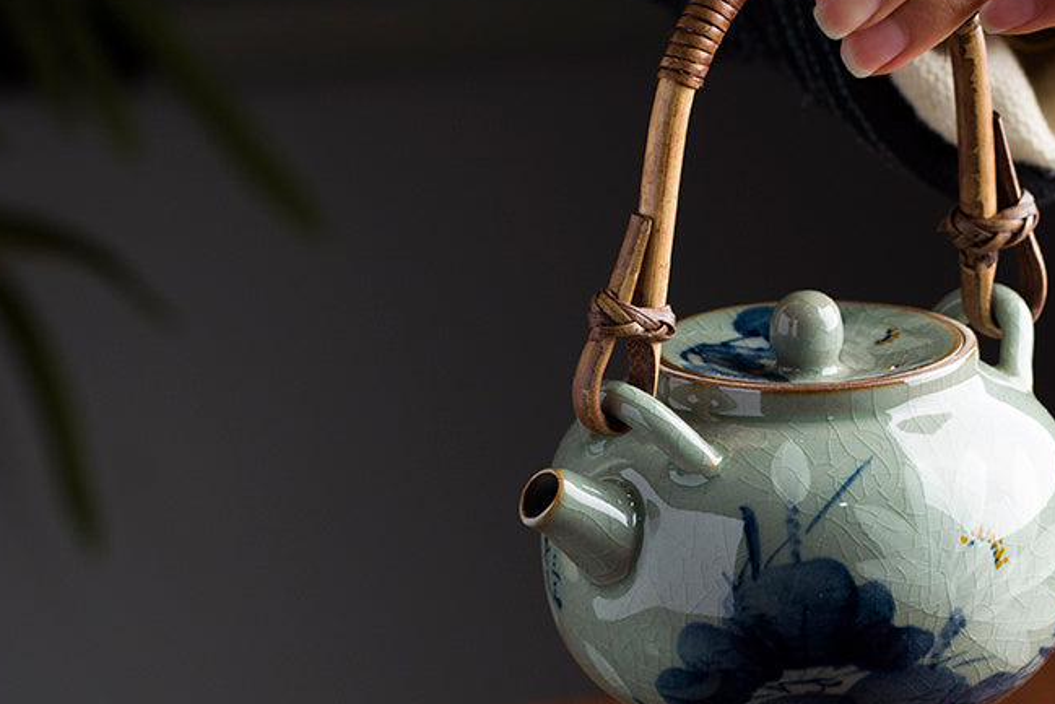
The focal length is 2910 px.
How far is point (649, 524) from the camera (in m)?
0.510
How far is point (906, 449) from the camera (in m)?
0.507
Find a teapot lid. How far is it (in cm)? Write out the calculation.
Location: (815, 342)
Opposite edges: (665, 345), (974, 338)
Size in the image = sqrt((974 - 665)^2 + (345 - 338)^2) = 309 px
Actual size: about 5.6 cm
Distance = focal length * actual size / size in the image = 2910 * 5.6 / 309 = 52.7 cm
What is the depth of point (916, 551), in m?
0.503
